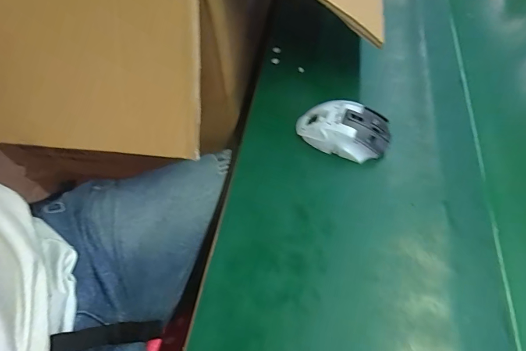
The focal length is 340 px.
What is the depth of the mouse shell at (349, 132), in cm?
42.9
